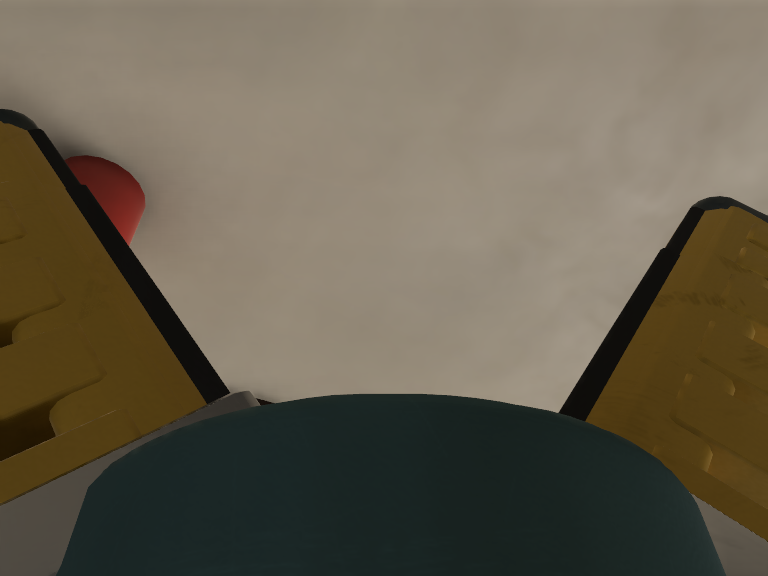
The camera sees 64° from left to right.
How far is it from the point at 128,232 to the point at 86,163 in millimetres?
29

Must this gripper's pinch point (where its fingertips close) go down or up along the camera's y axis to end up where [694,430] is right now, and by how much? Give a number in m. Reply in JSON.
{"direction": "down", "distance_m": 0.029}

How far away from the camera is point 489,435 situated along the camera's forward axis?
45mm

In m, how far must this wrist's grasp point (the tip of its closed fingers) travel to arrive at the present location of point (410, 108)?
0.105

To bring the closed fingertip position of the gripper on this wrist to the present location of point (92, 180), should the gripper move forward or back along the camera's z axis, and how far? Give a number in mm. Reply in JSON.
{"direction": "forward", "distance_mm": 94}

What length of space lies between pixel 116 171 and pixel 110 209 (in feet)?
0.063

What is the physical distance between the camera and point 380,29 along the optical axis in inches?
7.52

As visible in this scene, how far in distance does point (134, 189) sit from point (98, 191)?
0.017 m

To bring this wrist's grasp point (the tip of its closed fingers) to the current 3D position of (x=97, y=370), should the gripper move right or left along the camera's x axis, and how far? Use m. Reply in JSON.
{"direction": "left", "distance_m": 0.029}

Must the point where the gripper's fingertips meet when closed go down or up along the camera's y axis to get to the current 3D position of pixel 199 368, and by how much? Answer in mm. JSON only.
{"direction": "down", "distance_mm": 22}

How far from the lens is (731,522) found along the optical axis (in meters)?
0.061

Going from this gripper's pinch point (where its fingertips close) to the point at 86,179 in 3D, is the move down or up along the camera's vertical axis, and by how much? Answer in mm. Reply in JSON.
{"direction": "up", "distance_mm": 25}

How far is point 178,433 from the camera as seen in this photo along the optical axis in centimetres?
5.0

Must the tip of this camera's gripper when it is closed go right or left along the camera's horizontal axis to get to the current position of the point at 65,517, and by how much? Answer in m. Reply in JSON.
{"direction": "left", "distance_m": 0.026}

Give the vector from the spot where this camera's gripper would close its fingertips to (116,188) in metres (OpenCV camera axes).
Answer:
(-0.093, -0.023, 0.099)

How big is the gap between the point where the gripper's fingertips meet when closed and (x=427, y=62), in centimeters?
10.2

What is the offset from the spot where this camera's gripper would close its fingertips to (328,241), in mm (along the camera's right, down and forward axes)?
(-21, -7, 133)

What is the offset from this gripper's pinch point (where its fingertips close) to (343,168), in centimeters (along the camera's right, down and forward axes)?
(-1.4, -3.2, 10.9)

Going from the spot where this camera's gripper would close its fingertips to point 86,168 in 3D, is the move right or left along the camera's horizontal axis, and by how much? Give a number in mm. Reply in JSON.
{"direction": "left", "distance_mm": 103}

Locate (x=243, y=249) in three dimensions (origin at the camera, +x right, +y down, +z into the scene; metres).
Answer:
(-0.058, -0.016, 0.253)
